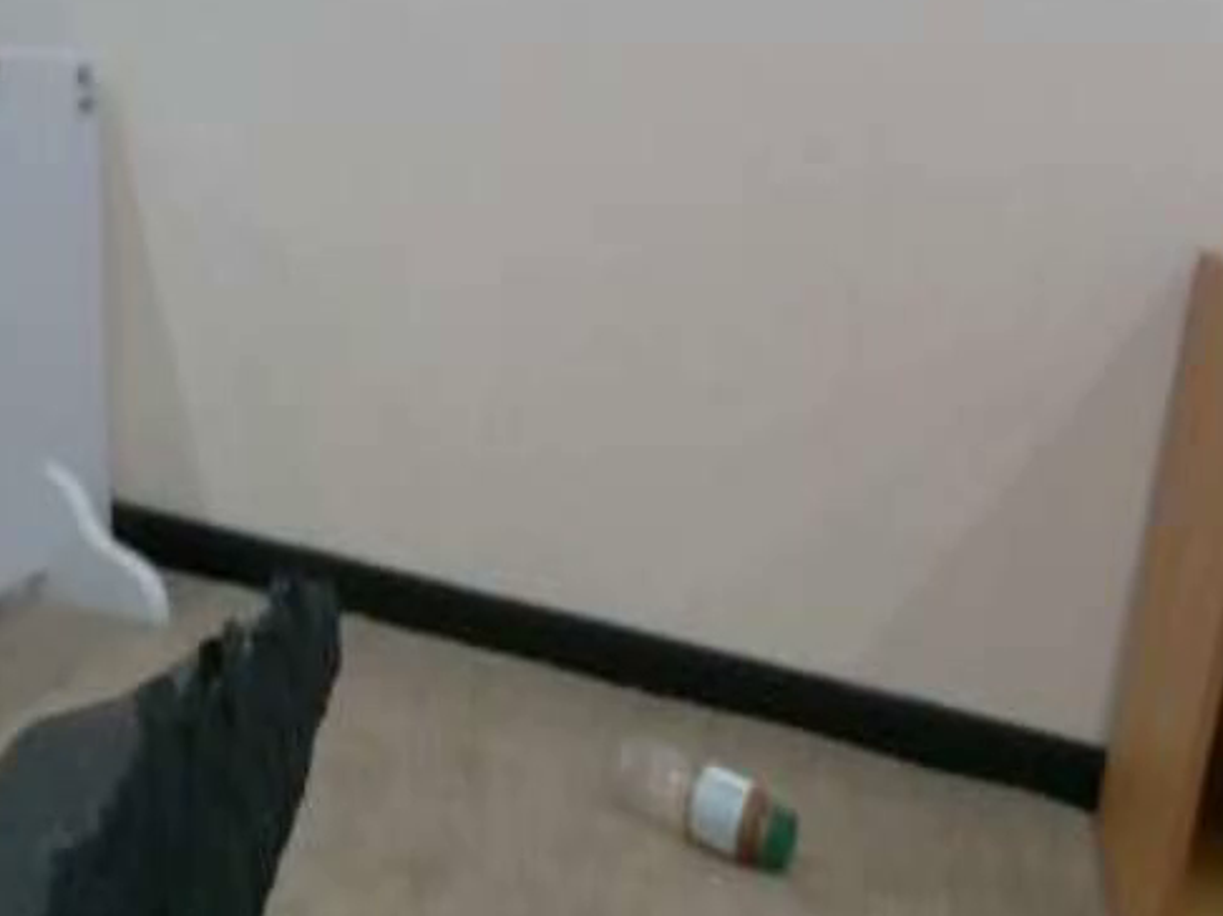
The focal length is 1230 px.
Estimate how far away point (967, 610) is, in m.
1.244
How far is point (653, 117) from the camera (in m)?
1.167
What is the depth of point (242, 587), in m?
1.348
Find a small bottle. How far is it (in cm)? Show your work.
Location: (713, 806)
Edges: (616, 762), (794, 844)
Apparent size = sqrt((794 - 616)**2 + (844 - 762)**2) = 196 px
Real size ~ 17.1 cm
Depth = focal length * real size / apparent size = 1230 * 17.1 / 196 = 107.3 cm
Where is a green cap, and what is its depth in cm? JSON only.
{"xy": [781, 836], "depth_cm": 106.0}
